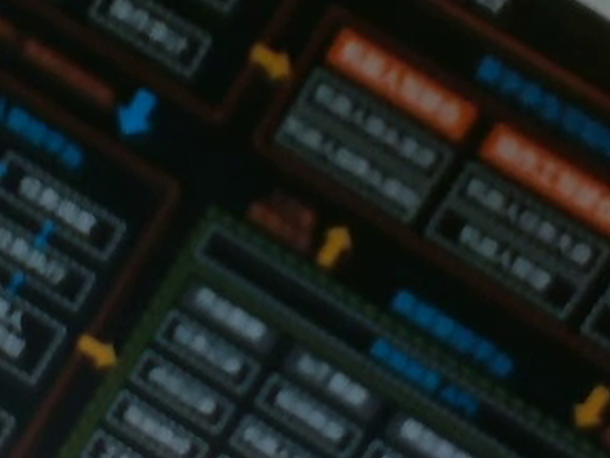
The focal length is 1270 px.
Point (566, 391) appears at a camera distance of 5.0 inches.
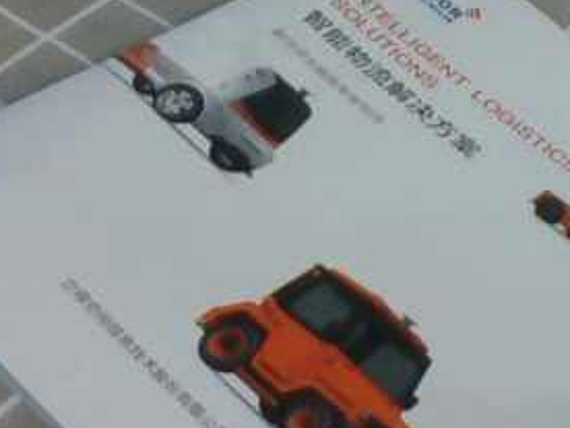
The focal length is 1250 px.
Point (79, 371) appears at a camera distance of 13.8 inches.
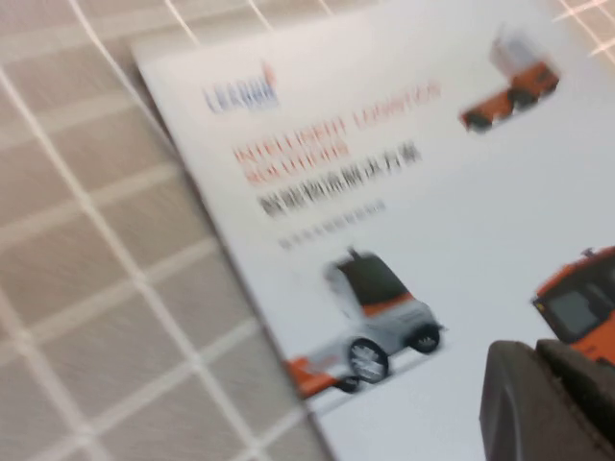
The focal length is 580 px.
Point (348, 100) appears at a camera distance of 14.6 inches.
